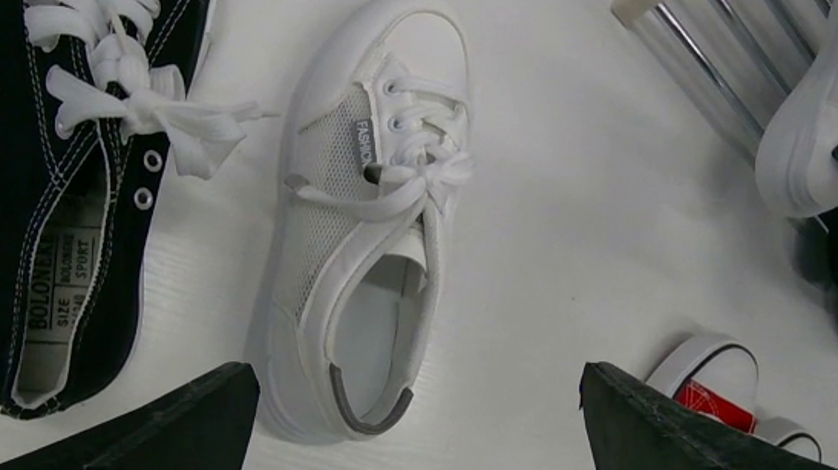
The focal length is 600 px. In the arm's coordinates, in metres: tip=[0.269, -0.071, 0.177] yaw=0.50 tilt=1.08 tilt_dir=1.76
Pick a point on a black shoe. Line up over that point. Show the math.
Black shoe: pixel (60, 176)
Going straight down, the gripper lands at: (293, 374)
Gap right in the image ≈ -0.085 m
Gap up in the image ≈ 0.066 m
Image right, in the arm's axes = (cos(yaw), sin(yaw)) = (cos(0.50), sin(0.50)) = (0.878, 0.479)
Image up, in the arm's axes = (-sin(yaw), cos(yaw)) = (-0.479, 0.878)
Move = gap right * image right + gap up * image up = -0.085 * (0.878, 0.479) + 0.066 * (-0.479, 0.878) = (-0.106, 0.017) m
New position = tip + move = (0.269, -0.071) + (-0.106, 0.017) = (0.163, -0.054) m
Distance to move = sqrt((-0.106)^2 + 0.017^2) = 0.107 m
Lined up to begin with (within 0.02 m)? 0.107 >= 0.02, so no
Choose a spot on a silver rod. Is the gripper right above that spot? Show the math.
Silver rod: pixel (662, 13)
Going straight down, the gripper lands at: (293, 374)
Gap right in the image ≈ 0.278 m
Gap up in the image ≈ 0.262 m
Image right, in the arm's axes = (cos(yaw), sin(yaw)) = (cos(0.50), sin(0.50)) = (0.878, 0.479)
Image up, in the arm's axes = (-sin(yaw), cos(yaw)) = (-0.479, 0.878)
Move = gap right * image right + gap up * image up = 0.278 * (0.878, 0.479) + 0.262 * (-0.479, 0.878) = (0.119, 0.363) m
New position = tip + move = (0.269, -0.071) + (0.119, 0.363) = (0.388, 0.292) m
Distance to move = sqrt(0.119^2 + 0.363^2) = 0.382 m
Lined up (within 0.02 m)? 0.382 >= 0.02, so no
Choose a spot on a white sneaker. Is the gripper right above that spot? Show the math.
White sneaker: pixel (377, 166)
Going straight down, the gripper lands at: (293, 374)
Gap right in the image ≈ 0.028 m
Gap up in the image ≈ 0.086 m
Image right, in the arm's axes = (cos(yaw), sin(yaw)) = (cos(0.50), sin(0.50)) = (0.878, 0.479)
Image up, in the arm's axes = (-sin(yaw), cos(yaw)) = (-0.479, 0.878)
Move = gap right * image right + gap up * image up = 0.028 * (0.878, 0.479) + 0.086 * (-0.479, 0.878) = (-0.017, 0.089) m
New position = tip + move = (0.269, -0.071) + (-0.017, 0.089) = (0.252, 0.018) m
Distance to move = sqrt((-0.017)^2 + 0.089^2) = 0.091 m
Lined up (within 0.02 m)? 0.091 >= 0.02, so no
